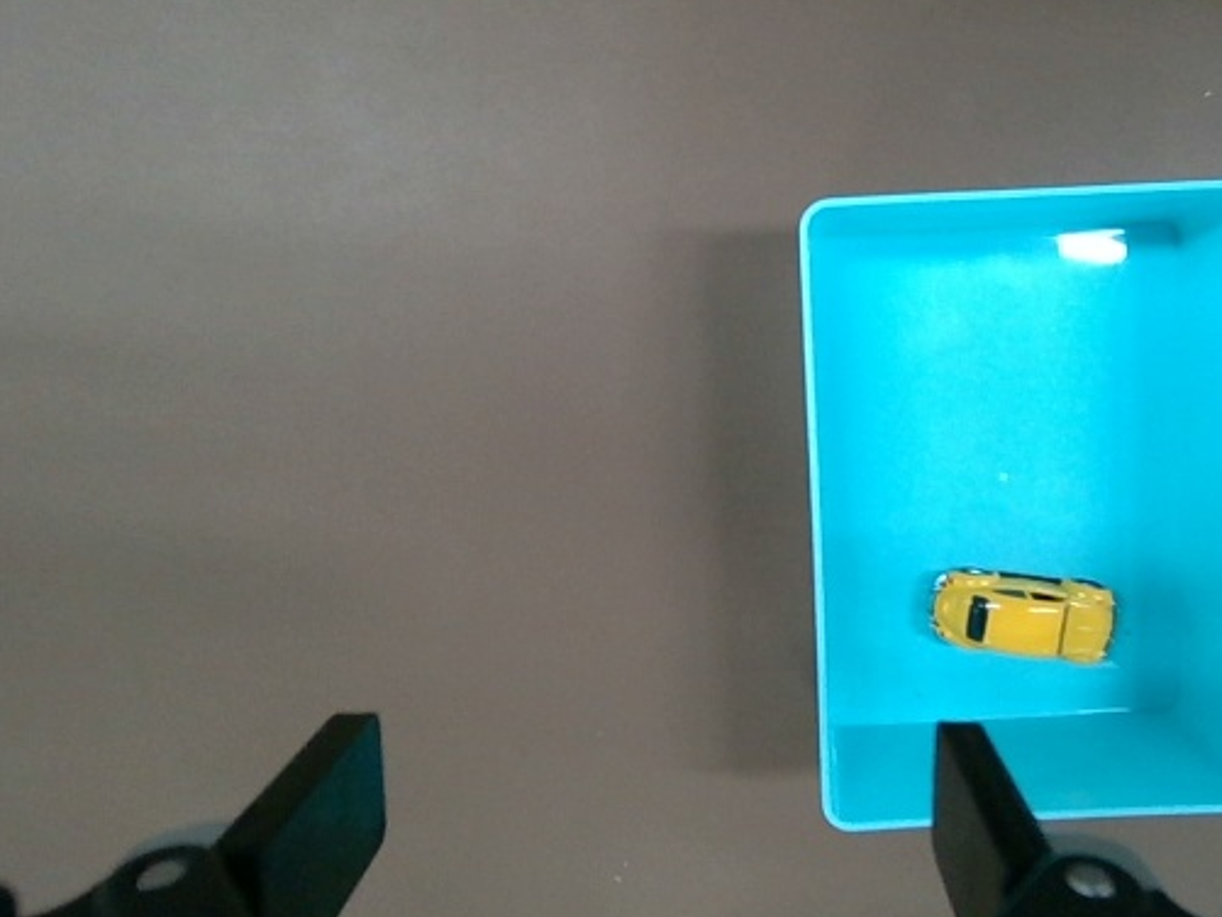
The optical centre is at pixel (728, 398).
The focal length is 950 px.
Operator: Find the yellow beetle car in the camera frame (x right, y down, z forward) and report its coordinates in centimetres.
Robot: [14.5, 11.9, 53.3]
